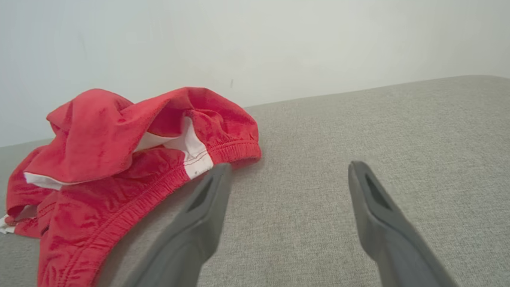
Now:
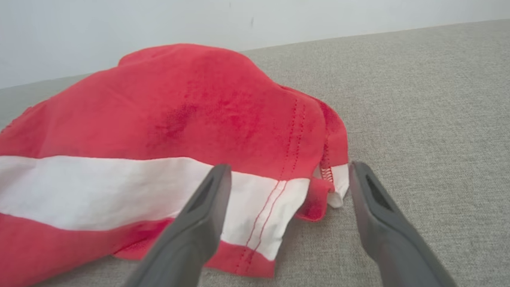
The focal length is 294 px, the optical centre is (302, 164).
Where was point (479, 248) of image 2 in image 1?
hidden
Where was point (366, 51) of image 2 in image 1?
[328, 112]
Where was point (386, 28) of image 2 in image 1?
[351, 85]
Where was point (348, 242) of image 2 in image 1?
[304, 284]
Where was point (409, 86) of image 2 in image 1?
[359, 145]
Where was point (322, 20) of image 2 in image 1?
[294, 80]
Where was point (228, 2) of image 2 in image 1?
[210, 67]
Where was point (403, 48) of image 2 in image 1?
[358, 110]
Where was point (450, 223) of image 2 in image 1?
hidden
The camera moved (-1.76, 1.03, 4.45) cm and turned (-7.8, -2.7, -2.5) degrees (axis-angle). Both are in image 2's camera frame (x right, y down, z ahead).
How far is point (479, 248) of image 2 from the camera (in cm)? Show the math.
Same point in image 1: hidden, so can't triangulate
Depth by eye ≈ 15.0 cm
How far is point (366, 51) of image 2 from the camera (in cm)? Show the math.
Same point in image 1: (328, 112)
Lens distortion: small
Corrected for the turn = (328, 112) rotated by (7.8, 2.7, 2.5) degrees = (346, 71)
Disparity in x = 346 - 366 = -20 px
Pixels from centre = 346 - 302 = 44 px
Depth = (focal length × move right - pixels from centre × move ahead) / disparity = (294 × (-1.76) - 44 × 4.45) / (-20) = (-517.44 - 195.8) / (-20) = -713.24 / (-20) = 35.7 cm
